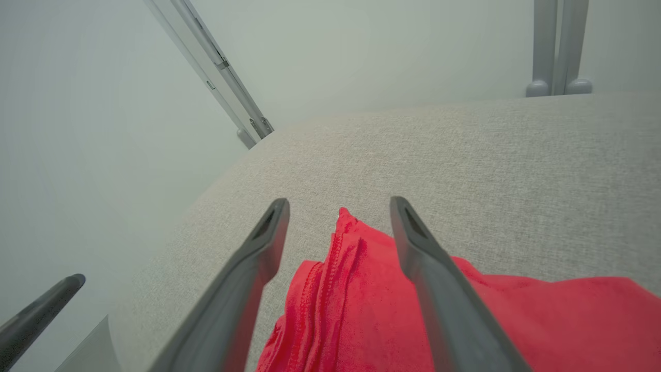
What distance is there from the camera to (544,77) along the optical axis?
49.7cm

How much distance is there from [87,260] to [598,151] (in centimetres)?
115.5

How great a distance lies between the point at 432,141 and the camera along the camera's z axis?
294mm

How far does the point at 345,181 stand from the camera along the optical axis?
306mm

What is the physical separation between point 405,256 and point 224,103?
43.42 inches

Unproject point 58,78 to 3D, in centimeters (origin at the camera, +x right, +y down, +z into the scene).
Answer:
(-75.2, -29.4, 66.8)

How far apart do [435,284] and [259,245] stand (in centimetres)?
5.4

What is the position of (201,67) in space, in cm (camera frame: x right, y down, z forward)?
(-47.6, -43.5, 93.9)

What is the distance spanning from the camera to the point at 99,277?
0.792 meters

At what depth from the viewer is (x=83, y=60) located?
0.698 meters

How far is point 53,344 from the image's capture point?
0.714m

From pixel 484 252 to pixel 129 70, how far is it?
1039 mm

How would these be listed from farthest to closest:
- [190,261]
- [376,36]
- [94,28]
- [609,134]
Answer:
1. [94,28]
2. [376,36]
3. [190,261]
4. [609,134]

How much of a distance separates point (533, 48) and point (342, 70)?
45.3 centimetres

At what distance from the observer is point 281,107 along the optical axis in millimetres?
1032

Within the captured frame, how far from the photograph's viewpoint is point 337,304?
0.512ft

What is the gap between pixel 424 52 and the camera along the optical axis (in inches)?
23.28

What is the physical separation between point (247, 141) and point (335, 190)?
3.012ft

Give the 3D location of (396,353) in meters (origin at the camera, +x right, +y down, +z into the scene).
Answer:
(0.034, 0.085, 0.127)

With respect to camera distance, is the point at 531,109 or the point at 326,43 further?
the point at 326,43

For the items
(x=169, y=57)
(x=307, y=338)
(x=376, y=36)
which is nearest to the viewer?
(x=307, y=338)

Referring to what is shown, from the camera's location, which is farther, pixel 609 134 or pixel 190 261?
pixel 190 261

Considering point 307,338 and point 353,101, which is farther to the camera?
point 353,101
